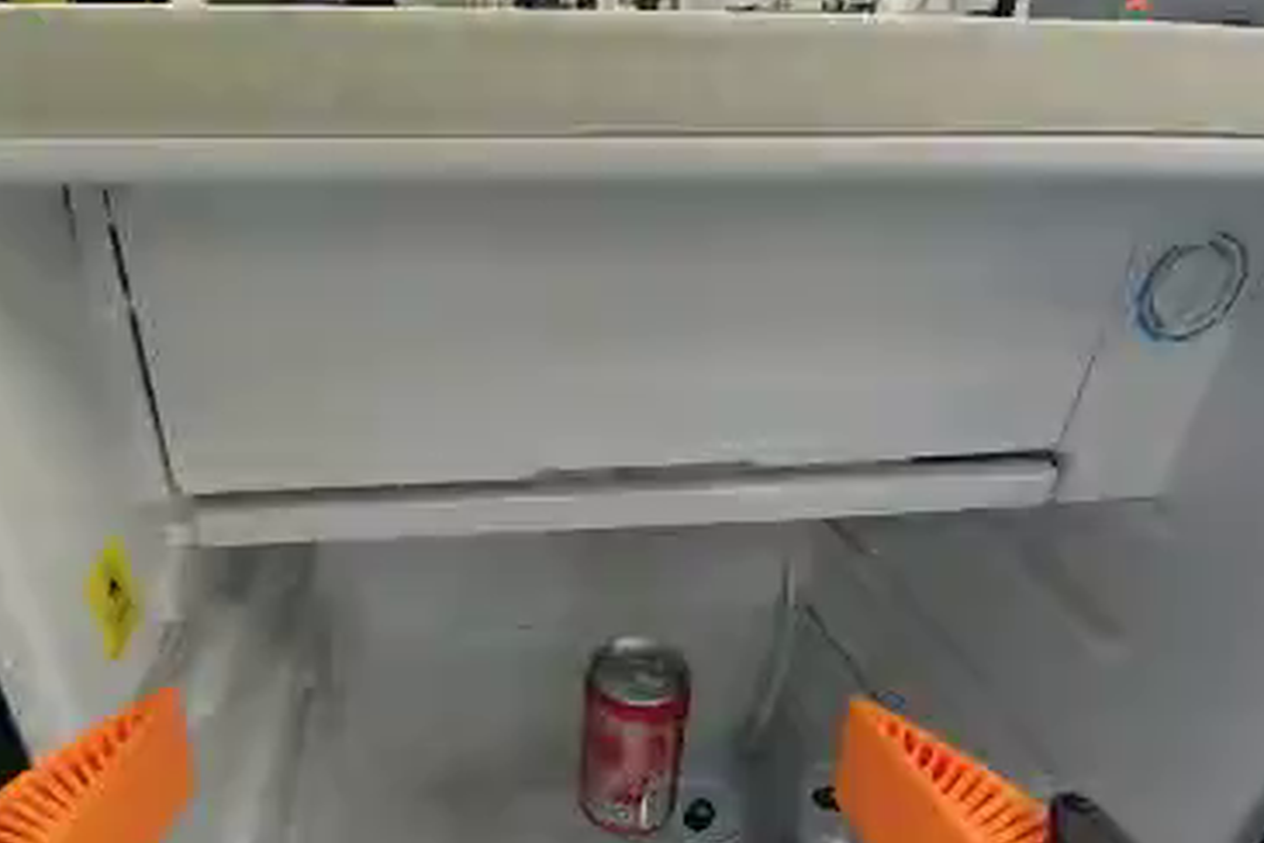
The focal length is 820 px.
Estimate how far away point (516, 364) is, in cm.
26.8
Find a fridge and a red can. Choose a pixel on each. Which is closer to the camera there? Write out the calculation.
Fridge: pixel (1093, 399), depth ≈ 30.2 cm
Red can: pixel (640, 682), depth ≈ 43.8 cm
Comparison: 30.2 < 43.8
Answer: fridge
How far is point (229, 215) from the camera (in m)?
0.233
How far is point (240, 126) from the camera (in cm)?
16.2
